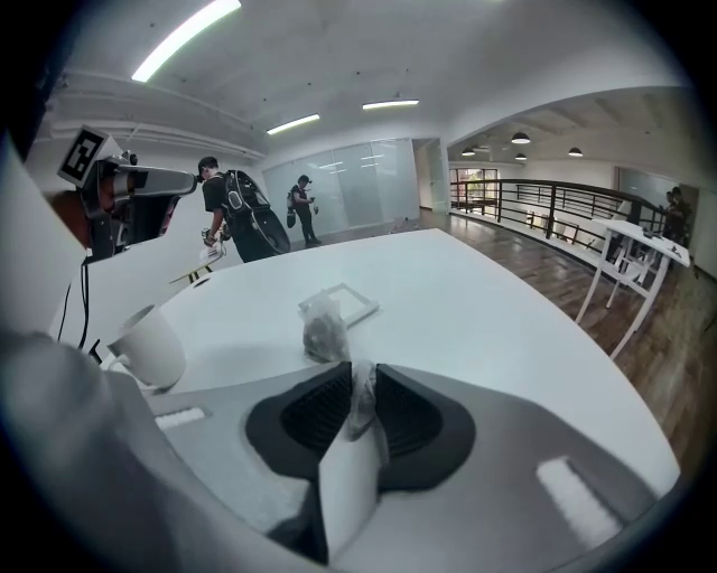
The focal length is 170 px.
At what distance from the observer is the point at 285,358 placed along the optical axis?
0.149 m

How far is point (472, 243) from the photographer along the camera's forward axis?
2.233 m

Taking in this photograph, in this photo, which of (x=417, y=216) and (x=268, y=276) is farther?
(x=417, y=216)

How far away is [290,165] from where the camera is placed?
3.713m

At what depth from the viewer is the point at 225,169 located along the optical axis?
2619 millimetres

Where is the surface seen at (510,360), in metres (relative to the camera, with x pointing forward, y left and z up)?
(0.106, -0.117, -0.060)

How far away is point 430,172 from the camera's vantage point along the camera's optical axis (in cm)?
432.1

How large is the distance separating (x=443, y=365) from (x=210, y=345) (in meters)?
0.274

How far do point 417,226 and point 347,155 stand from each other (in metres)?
2.558

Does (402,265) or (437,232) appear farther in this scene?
(437,232)

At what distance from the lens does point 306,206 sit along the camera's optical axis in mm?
3252

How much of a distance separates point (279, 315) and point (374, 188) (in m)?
4.708

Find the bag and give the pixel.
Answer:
(326, 328)

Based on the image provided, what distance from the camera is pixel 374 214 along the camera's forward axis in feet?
14.548

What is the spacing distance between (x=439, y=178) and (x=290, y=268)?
5249 millimetres

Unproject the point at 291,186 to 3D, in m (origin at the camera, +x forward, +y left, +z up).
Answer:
(3.978, 1.928, 2.685)

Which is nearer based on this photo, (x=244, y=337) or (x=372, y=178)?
(x=244, y=337)

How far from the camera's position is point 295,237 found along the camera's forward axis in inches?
175.96
